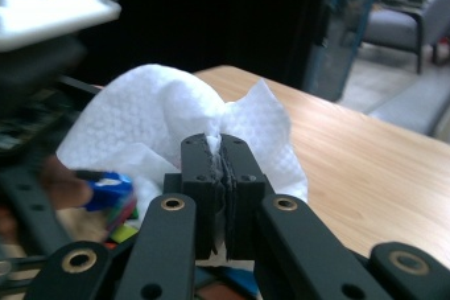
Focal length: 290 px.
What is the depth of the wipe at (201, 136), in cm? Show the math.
Physical size ≈ 11.0 cm
Opposite edges: (57, 157), (291, 123)
Size in pixels = √((291 − 57)² + (157 − 123)²) = 236 px
Distance from the camera = focal length × physical size / size in pixels = 290 × 11.0 / 236 = 13.5 cm
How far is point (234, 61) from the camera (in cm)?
151.7
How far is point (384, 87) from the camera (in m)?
2.280
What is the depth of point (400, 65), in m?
2.767
